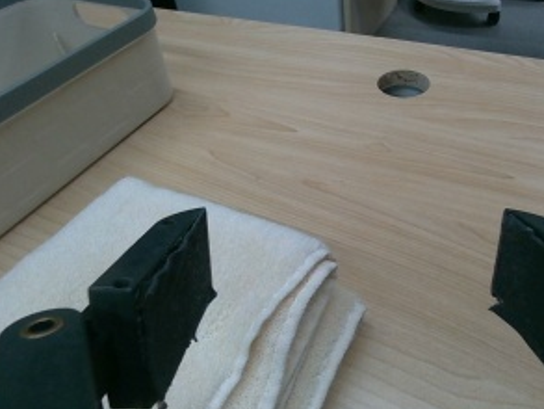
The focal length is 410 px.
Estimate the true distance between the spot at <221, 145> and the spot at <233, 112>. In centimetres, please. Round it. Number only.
5
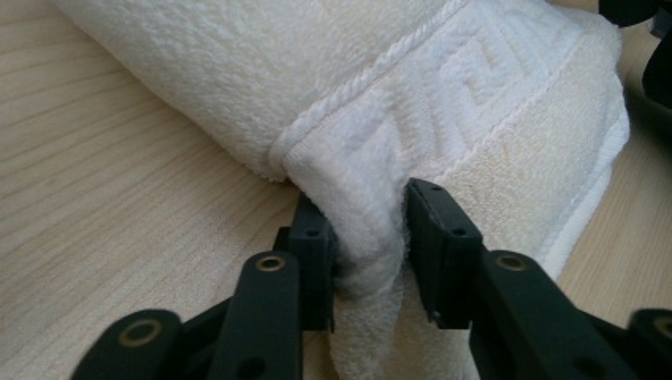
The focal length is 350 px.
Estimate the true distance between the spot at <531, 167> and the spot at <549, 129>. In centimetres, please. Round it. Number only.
2
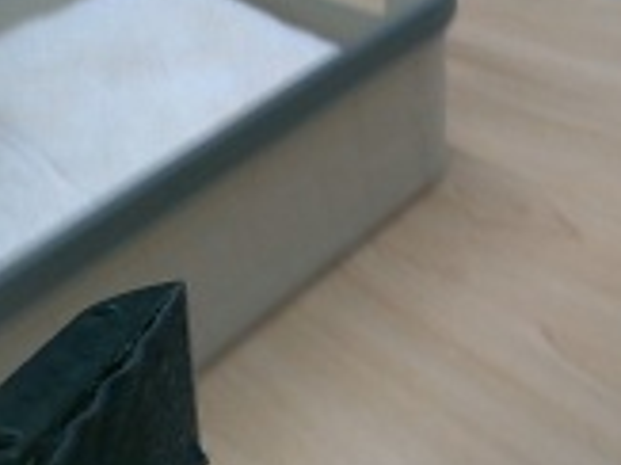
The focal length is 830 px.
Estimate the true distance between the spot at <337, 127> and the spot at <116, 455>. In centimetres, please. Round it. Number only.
22
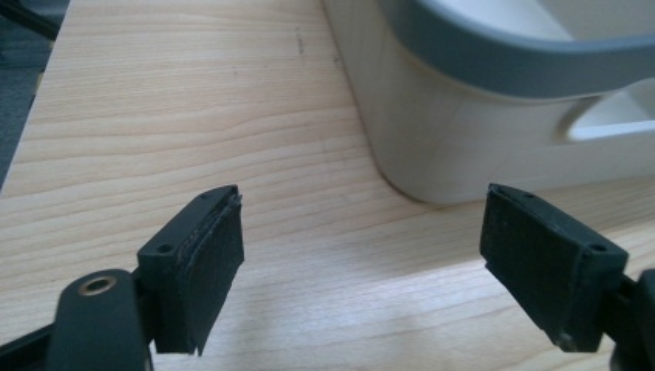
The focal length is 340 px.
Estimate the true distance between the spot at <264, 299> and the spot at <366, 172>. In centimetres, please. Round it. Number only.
8
